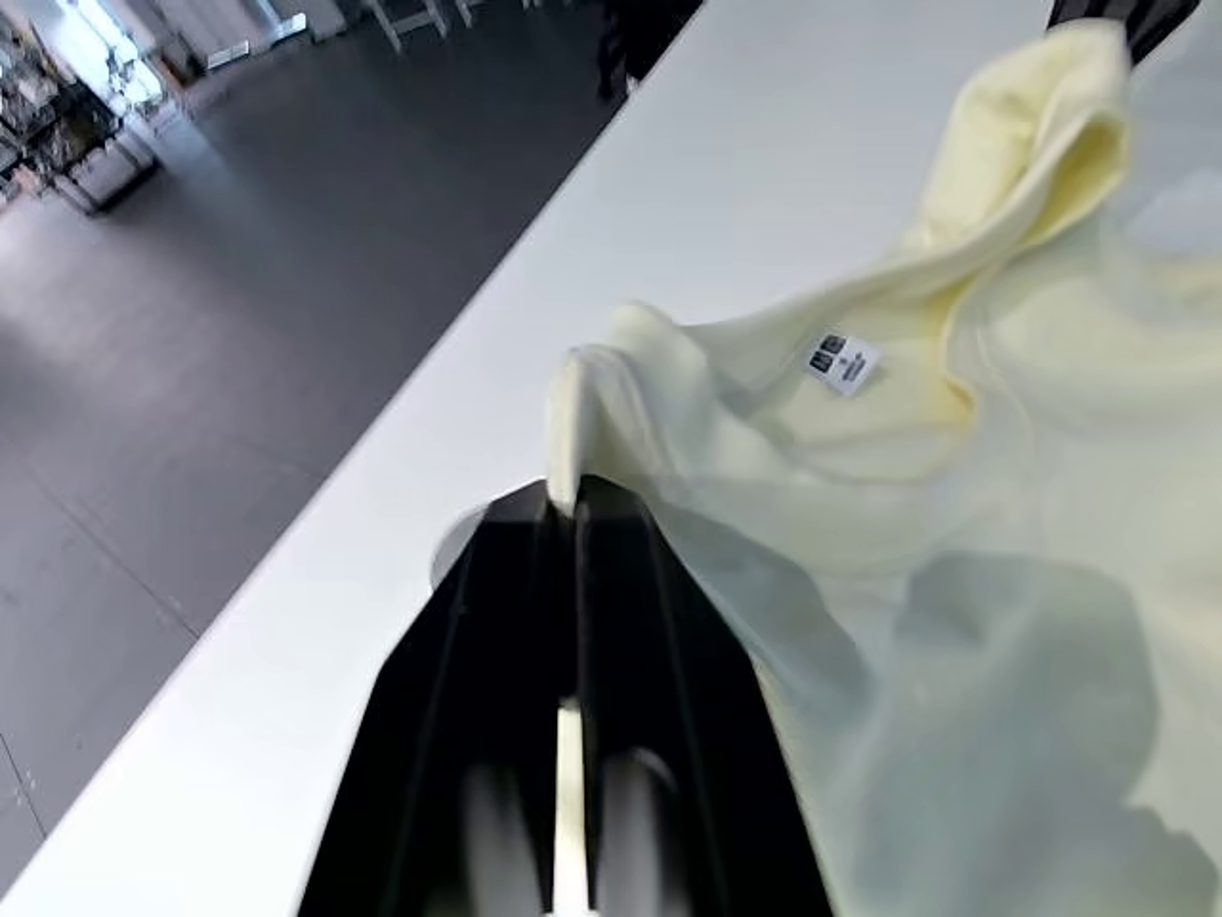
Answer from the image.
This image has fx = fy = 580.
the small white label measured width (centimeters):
2.1
